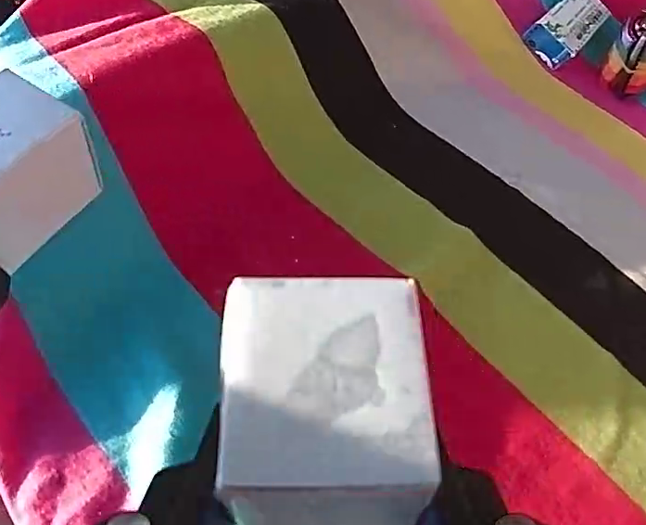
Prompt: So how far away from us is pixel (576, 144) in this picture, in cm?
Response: 29.8 centimetres

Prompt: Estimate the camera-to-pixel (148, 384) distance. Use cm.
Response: 18.3 centimetres

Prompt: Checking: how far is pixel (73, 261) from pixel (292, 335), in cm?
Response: 13.7 centimetres

